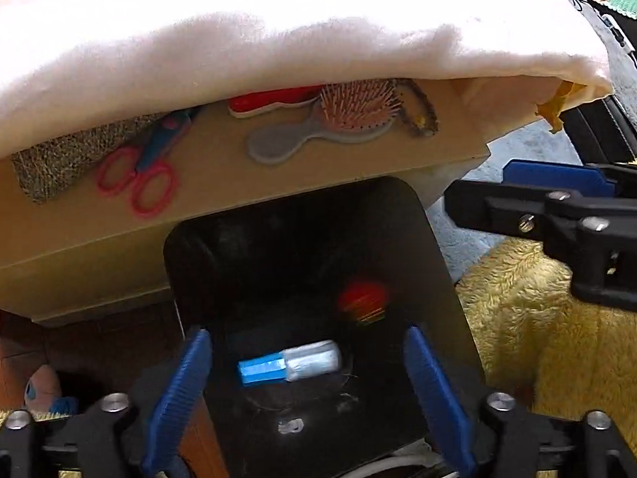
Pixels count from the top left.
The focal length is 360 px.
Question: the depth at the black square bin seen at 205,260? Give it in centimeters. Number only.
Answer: 22.6

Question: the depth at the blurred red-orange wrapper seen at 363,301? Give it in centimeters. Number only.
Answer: 23.9

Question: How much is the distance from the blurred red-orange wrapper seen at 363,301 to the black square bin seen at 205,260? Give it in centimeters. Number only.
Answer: 10.8

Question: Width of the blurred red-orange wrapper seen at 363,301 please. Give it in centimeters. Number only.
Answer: 3.4

